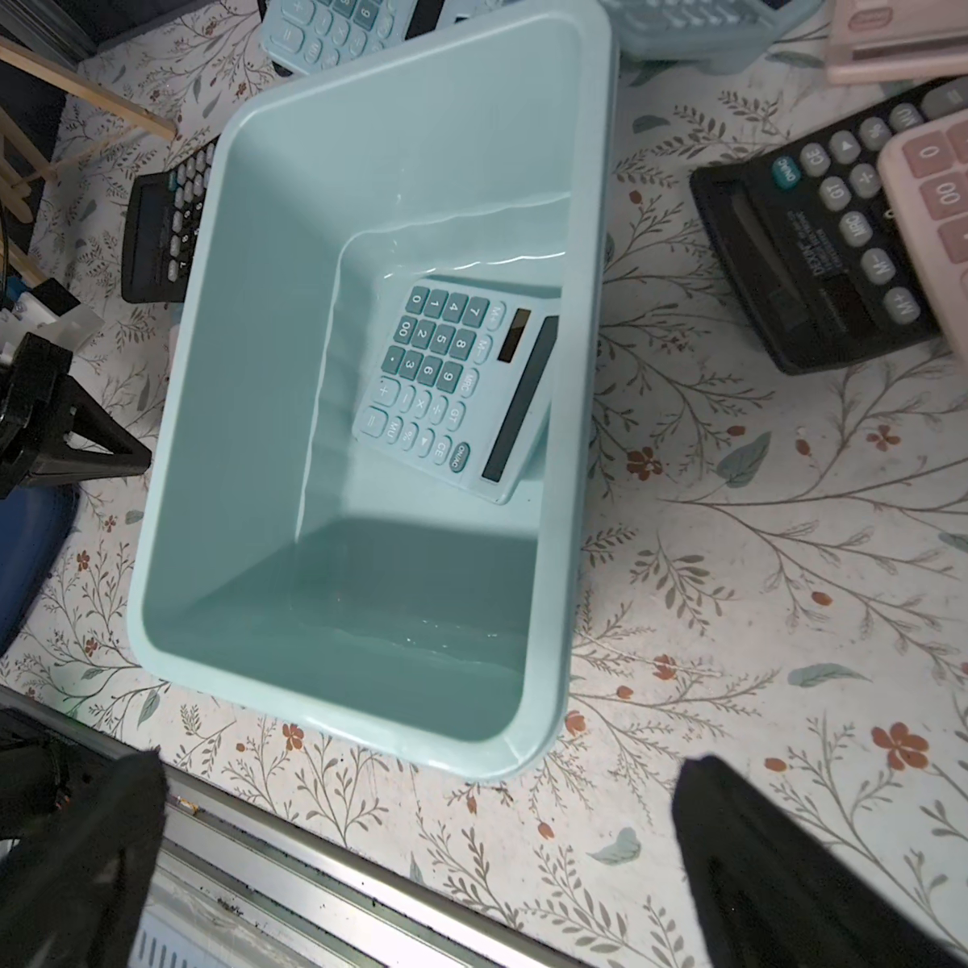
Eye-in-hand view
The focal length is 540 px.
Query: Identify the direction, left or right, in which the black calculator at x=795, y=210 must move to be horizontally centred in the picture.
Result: left
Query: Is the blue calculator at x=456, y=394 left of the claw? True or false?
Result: False
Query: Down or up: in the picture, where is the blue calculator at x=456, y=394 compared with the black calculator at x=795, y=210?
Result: down
